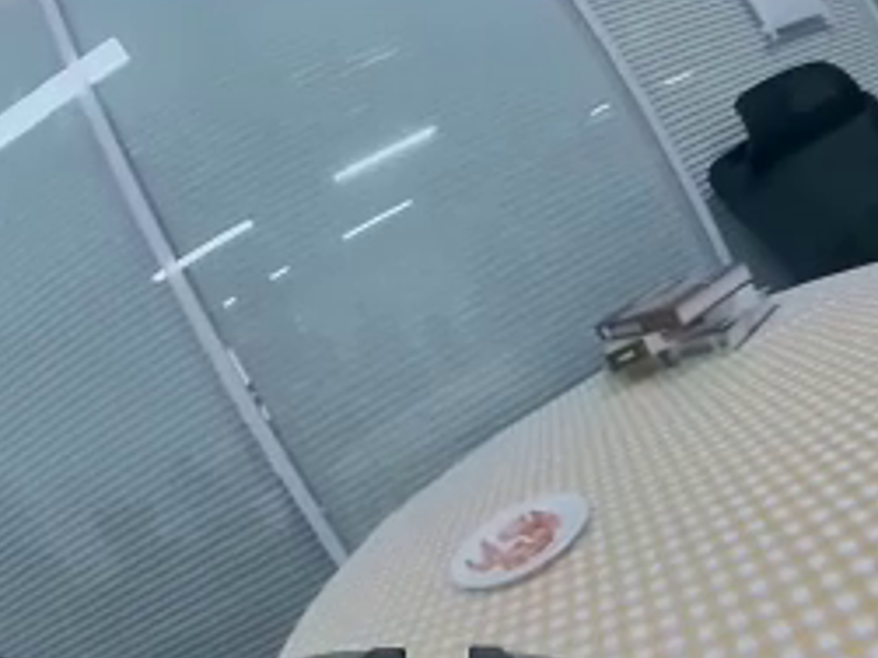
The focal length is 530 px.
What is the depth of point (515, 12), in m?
1.06
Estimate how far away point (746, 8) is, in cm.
113.4
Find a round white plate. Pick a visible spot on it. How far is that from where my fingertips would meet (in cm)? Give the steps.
Where the fingertips would meet: pixel (402, 641), depth ≈ 10.7 cm
Round white plate: pixel (526, 537), depth ≈ 50.8 cm
Forward = object depth - fingertip depth = 50.8 - 10.7 = 40.1 cm
Right of the fingertips ≈ 9.7 cm
Down from the fingertips ≈ 9.0 cm
Total distance = sqrt(forward^2 + right^2 + down^2) = sqrt(40.1^2 + 9.7^2 + 9.0^2) = 42.2 cm
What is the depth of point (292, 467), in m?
1.04
